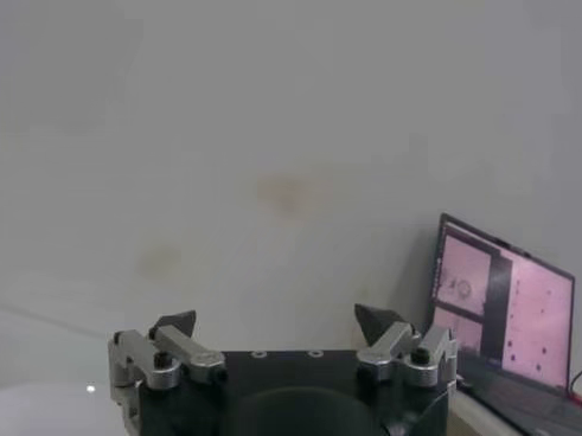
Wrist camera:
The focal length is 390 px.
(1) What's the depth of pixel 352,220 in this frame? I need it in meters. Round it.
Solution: around 0.71m
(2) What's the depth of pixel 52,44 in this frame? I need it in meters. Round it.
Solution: around 0.54m
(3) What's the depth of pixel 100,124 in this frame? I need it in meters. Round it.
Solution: around 0.57m
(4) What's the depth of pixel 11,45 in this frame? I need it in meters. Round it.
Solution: around 0.53m
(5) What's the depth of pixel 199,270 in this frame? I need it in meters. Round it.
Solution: around 0.63m
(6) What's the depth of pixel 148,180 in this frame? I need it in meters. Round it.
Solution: around 0.60m
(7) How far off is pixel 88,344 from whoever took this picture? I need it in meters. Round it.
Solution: around 0.54m
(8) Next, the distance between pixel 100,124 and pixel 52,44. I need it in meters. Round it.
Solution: around 0.13m
